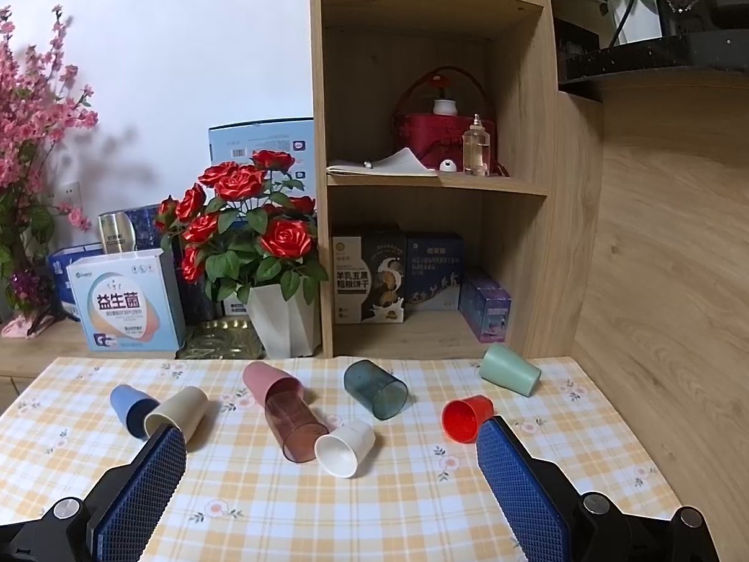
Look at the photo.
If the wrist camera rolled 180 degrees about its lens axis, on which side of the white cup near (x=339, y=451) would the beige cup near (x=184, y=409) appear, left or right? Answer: right
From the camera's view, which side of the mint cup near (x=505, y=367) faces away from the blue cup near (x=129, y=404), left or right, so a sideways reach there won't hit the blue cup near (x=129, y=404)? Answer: right
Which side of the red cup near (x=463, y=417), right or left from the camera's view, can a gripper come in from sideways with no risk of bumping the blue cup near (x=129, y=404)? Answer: right
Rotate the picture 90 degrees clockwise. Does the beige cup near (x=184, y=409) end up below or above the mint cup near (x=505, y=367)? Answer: above
